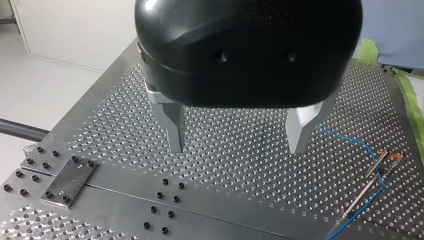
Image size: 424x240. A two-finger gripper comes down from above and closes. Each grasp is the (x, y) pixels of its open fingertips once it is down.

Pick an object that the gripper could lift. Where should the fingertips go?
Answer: [[359, 184], [374, 196]]

